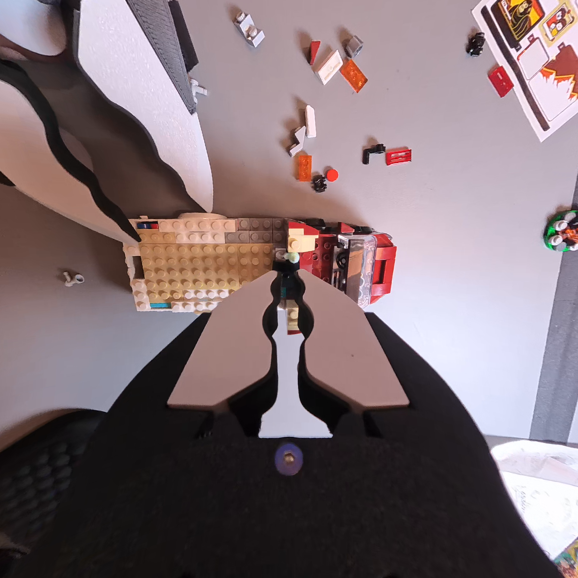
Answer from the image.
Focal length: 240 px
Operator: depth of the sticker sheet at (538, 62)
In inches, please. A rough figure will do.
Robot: About 6 in from the camera.
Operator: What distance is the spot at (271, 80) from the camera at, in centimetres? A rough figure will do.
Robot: Around 15 cm.
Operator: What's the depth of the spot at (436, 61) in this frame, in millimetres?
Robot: 154 mm.
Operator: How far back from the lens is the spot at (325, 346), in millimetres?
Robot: Its depth is about 81 mm.
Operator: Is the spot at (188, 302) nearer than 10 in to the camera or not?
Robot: yes
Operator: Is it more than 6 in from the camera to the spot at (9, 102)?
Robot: no
